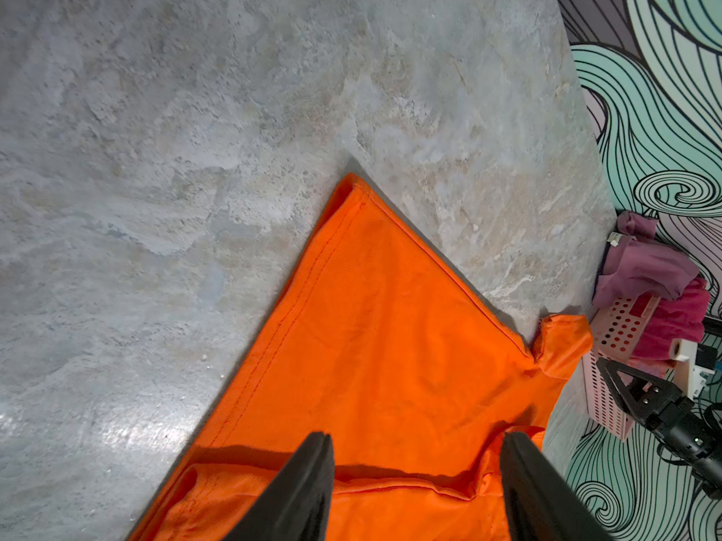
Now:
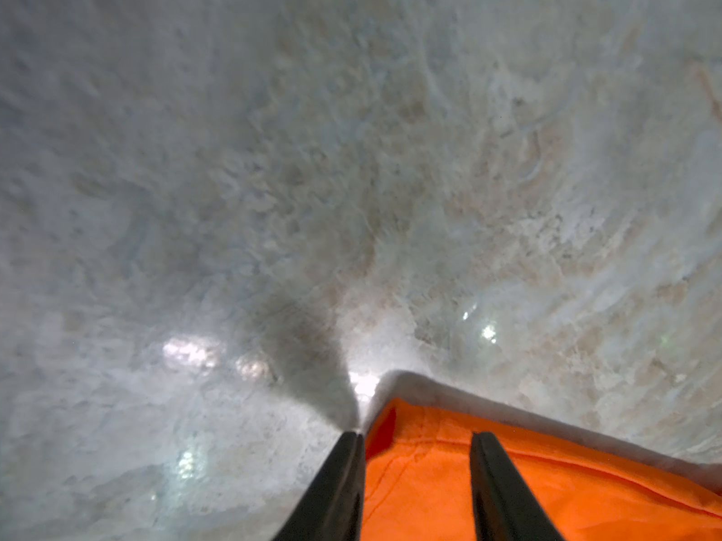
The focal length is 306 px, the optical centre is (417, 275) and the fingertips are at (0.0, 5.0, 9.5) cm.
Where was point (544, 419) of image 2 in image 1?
[415, 228]
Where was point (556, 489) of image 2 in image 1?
[430, 280]
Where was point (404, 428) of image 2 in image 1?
[355, 186]
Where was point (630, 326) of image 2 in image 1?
[447, 178]
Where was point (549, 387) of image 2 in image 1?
[416, 204]
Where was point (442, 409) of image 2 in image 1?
[371, 189]
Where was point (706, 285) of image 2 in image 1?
[475, 168]
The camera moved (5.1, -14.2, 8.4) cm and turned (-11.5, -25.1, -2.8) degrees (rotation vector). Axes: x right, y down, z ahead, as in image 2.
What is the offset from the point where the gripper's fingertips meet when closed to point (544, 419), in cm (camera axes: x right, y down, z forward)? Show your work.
Same point in image 1: (415, 228)
Lens distortion: small
Corrected for the turn = (415, 228) rotated by (11.5, 25.1, 2.8) degrees = (567, 156)
Shift in y = 156 - 419 = -263 px
Pixels from centre = 156 - 275 = -119 px
Depth = (focal length · move down - pixels from centre · move ahead) / shift = (306 · (-14.2) - (-119) · 8.4) / (-263) = (-4345.2 - (-999.6)) / (-263) = -3345.6 / (-263) = 12.7 cm
Right of the camera ≈ 5.3 cm
Down from the camera ≈ 5.6 cm
From the fingertips = (right, down, depth) - fingertips = (5.3, 5.6, 12.7) - (0.0, 5.0, 9.5) = (5.3, 0.6, 3.2) cm
Would closing now pinch that exact spot? no
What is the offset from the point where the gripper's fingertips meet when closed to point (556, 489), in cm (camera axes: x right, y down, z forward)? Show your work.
Same point in image 1: (430, 280)
Lens distortion: small
Corrected for the turn = (430, 280) rotated by (11.5, 25.1, 2.8) degrees = (580, 218)
Shift in y = 218 - 489 = -271 px
Pixels from centre = 218 - 275 = -57 px
Depth = (focal length · move down - pixels from centre · move ahead) / shift = (306 · (-14.2) - (-57) · 8.4) / (-271) = (-4345.2 - (-478.8)) / (-271) = -3866.4 / (-271) = 14.3 cm
Right of the camera ≈ 6.5 cm
Down from the camera ≈ 9.4 cm
From the fingertips = (right, down, depth) - fingertips = (6.5, 9.4, 14.3) - (0.0, 5.0, 9.5) = (6.5, 4.4, 4.8) cm
Would closing now pinch that exact spot? no
